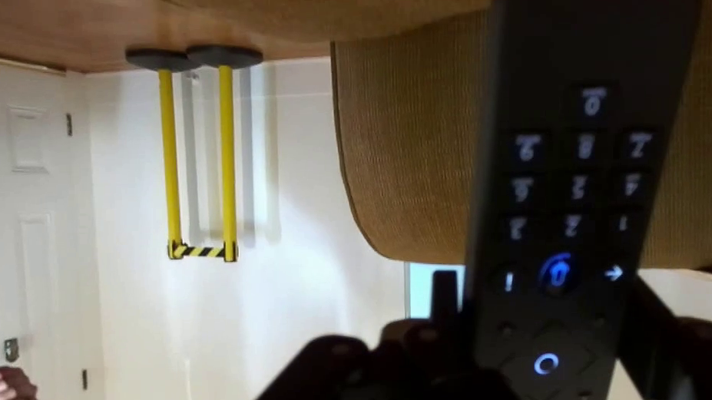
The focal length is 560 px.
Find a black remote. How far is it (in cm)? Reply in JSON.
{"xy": [592, 32], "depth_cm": 11.6}
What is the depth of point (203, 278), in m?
2.935
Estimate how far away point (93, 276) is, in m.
3.231
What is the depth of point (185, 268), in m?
2.979
